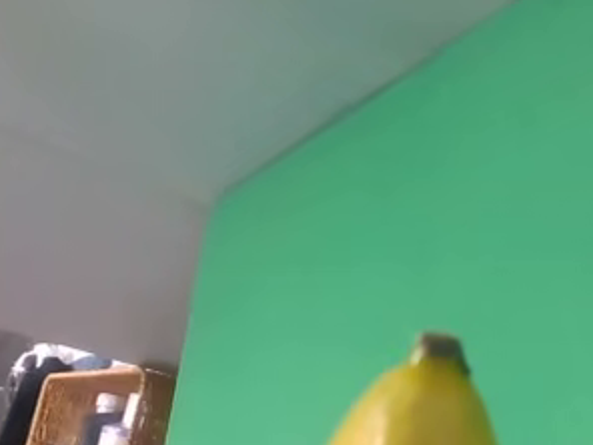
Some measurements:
[INFO] depth order point [441, 155] vs point [107, 247] - farther: point [107, 247]
[INFO] depth order point [141, 35] vs point [229, 297] - farther: point [229, 297]
[INFO] point [299, 417] camera depth: 0.723 meters
[INFO] point [251, 403] camera depth: 0.788 meters
[INFO] distance camera to point [111, 103]: 0.810 meters
